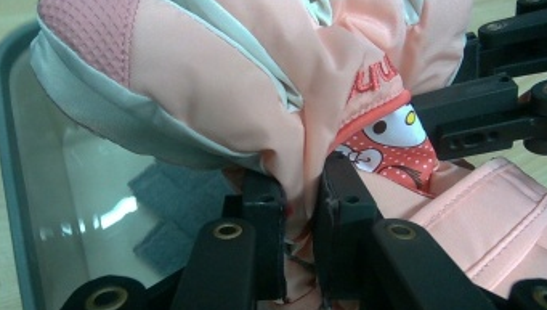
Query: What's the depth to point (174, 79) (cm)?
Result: 7.0
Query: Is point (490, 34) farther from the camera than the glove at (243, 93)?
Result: yep
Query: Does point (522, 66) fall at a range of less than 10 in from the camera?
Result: yep
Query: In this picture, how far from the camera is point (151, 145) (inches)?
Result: 3.2
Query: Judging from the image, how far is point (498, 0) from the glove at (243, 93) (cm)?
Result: 55.3
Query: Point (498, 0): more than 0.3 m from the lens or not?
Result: yep
